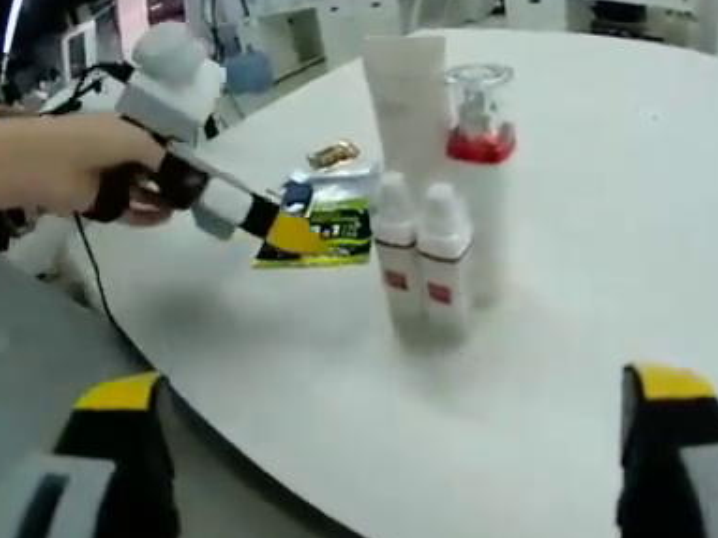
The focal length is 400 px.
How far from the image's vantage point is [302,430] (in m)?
0.240

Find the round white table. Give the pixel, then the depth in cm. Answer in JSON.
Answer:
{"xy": [702, 317], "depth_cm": 20.9}

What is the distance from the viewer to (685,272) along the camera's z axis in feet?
0.790

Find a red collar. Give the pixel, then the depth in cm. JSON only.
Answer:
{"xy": [482, 145], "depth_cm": 20.5}

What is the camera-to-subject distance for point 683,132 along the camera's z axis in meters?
0.381

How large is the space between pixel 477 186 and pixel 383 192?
5.5cm

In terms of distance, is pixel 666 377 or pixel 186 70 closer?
pixel 666 377

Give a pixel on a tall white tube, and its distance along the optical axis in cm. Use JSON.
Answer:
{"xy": [409, 111], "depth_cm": 22.5}

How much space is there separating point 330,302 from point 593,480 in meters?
0.232

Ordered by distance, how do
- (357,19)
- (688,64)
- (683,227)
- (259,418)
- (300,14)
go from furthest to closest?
(300,14) → (357,19) → (688,64) → (683,227) → (259,418)

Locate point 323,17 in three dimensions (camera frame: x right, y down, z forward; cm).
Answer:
(-32.1, -193.3, 260.6)

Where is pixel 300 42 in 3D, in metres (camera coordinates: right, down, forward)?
(-0.638, -2.255, 3.469)

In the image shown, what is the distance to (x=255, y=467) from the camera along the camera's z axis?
23.8 centimetres

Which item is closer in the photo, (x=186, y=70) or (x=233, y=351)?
(x=186, y=70)

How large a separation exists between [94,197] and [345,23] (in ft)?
9.474

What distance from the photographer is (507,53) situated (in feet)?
2.422

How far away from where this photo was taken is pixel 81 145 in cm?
19.1

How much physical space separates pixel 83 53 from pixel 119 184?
1534 millimetres

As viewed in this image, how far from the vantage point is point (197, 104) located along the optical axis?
0.231 metres

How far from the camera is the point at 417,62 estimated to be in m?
0.202
